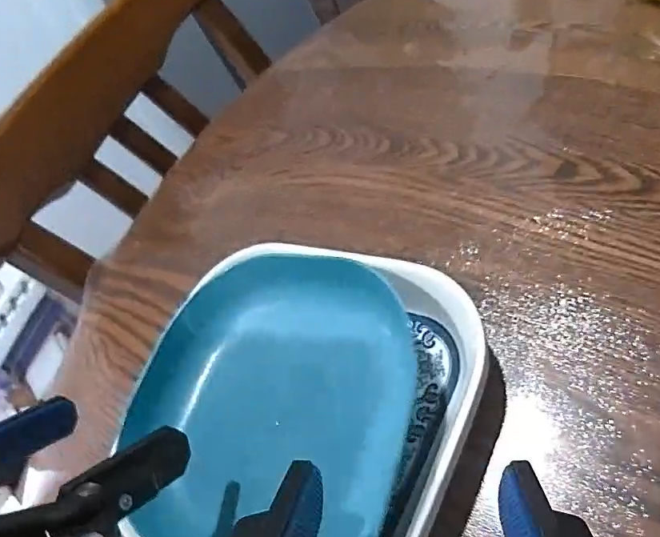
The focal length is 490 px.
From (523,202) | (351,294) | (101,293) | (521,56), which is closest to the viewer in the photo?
(351,294)

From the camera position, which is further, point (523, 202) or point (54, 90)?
point (54, 90)

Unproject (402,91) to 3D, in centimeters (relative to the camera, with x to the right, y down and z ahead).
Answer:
(4.4, -12.0, 31.7)

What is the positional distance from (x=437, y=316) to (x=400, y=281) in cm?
2.0

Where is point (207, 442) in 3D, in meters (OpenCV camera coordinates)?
(-0.054, 0.072, 0.198)

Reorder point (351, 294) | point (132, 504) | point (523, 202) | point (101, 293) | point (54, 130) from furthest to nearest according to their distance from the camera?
point (54, 130) → point (101, 293) → point (523, 202) → point (351, 294) → point (132, 504)

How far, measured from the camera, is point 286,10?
3.543ft

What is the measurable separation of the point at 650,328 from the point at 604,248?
42 millimetres

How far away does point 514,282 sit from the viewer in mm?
195

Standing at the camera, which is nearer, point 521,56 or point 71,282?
point 521,56

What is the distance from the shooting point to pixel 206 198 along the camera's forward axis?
337 mm

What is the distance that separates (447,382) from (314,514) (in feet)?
0.266

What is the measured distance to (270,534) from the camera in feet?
0.281

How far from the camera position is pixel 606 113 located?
23.2cm

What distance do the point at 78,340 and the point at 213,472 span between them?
0.605 feet

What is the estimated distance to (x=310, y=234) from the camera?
266mm

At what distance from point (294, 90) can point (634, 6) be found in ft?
0.908

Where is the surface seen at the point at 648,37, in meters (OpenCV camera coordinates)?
(0.205, -0.170, 0.262)

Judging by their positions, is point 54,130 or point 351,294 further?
point 54,130

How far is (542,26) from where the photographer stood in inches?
12.18

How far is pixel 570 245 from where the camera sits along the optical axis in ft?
0.637

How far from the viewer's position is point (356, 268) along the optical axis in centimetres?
18.3

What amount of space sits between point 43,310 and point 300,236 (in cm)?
143.0
